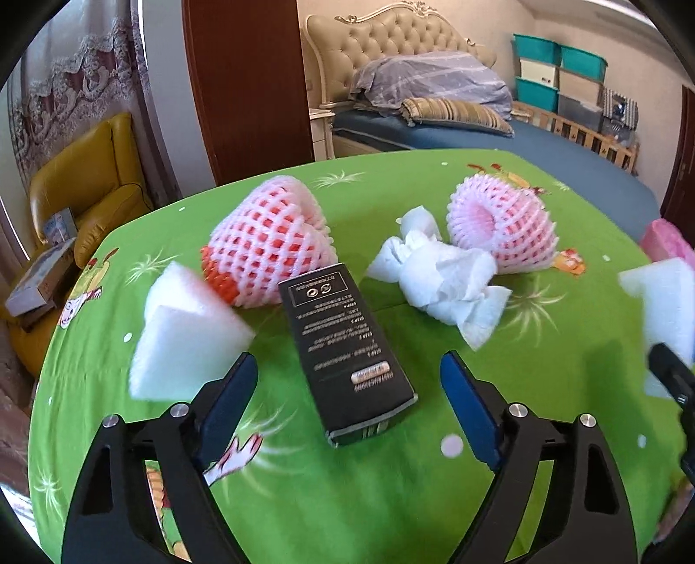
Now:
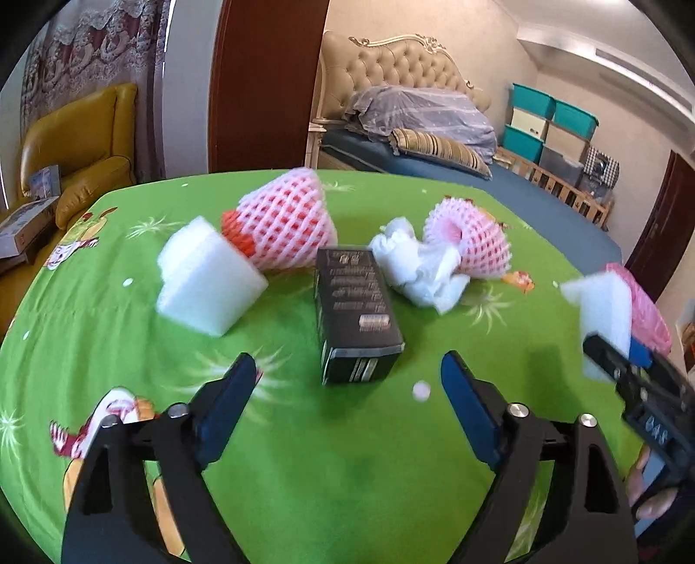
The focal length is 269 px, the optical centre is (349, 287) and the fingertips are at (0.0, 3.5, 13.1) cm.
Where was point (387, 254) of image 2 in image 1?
[401, 267]
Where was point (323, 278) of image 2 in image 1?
[295, 327]
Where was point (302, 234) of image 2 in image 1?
[284, 265]
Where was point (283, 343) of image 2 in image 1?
[285, 399]
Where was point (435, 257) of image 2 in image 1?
[461, 270]
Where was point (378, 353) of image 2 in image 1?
[388, 415]
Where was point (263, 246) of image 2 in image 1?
[245, 284]
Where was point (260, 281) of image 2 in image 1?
[242, 332]
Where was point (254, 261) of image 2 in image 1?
[240, 302]
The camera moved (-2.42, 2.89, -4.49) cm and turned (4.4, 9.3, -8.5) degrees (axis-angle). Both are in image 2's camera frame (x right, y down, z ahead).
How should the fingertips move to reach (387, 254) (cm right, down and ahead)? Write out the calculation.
Same point in image 1: (401, 267)
Lens distortion: small
With the camera's turn undone = (401, 267) rotated by (-4.4, -9.3, 8.5) degrees = (358, 292)
Shift in y = 292 - 254 = 38 px
Pixels from centre = 292 - 287 = 5 px
Depth = (focal length * move down - pixels from centre * move ahead) / shift = (269 * 2.89 - 5 * (-4.49)) / 38 = (777.41 - (-22.45)) / 38 = 799.86 / 38 = 21.0 cm
Right of the camera = (x - centre x) * depth / focal length = (387 - 349) * 21.0 / 269 = 3.0 cm
Down from the camera = (y - centre y) * depth / focal length = (254 - 287) * 21.0 / 269 = -2.6 cm
Offset = (right, down, depth) - fingertips = (3.0, -2.6, 21.0) - (0.0, 3.5, 13.1) = (3.0, -6.1, 7.9) cm
Between the fingers? no
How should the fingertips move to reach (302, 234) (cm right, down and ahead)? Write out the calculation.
Same point in image 1: (284, 265)
Lens distortion: small
With the camera's turn undone = (284, 265) rotated by (-4.4, -9.3, 8.5) degrees = (239, 272)
Shift in x = 239 - 302 = -63 px
Pixels from centre = 239 - 349 = -110 px
Depth = (focal length * move right - pixels from centre * move ahead) / shift = (269 * (-2.42) - (-110) * (-4.49)) / (-63) = (-650.98 - 493.9) / (-63) = -1144.88 / (-63) = 18.2 cm
Right of the camera = (x - centre x) * depth / focal length = (302 - 349) * 18.2 / 269 = -3.2 cm
Down from the camera = (y - centre y) * depth / focal length = (234 - 287) * 18.2 / 269 = -3.6 cm
Offset = (right, down, depth) - fingertips = (-3.2, -3.6, 18.2) - (0.0, 3.5, 13.1) = (-3.2, -7.1, 5.1) cm
Between the fingers? no
